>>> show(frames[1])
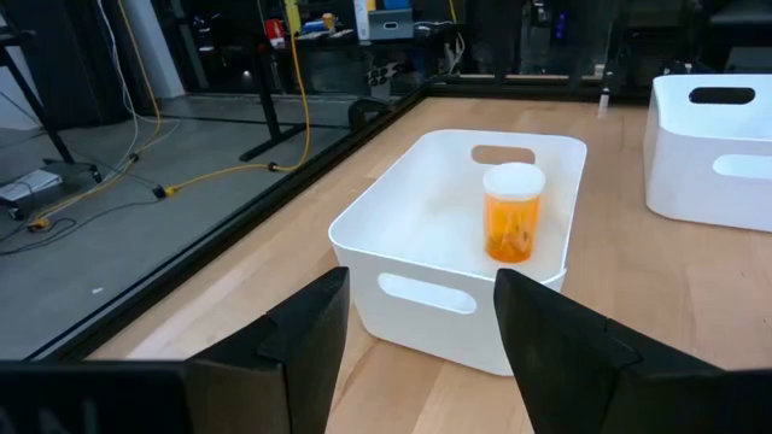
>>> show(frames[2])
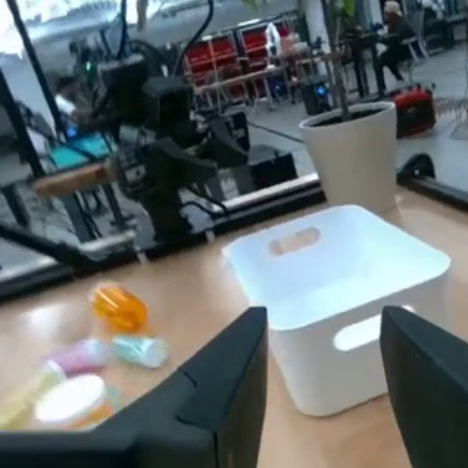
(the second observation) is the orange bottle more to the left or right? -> Left.
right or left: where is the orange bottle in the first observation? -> Right.
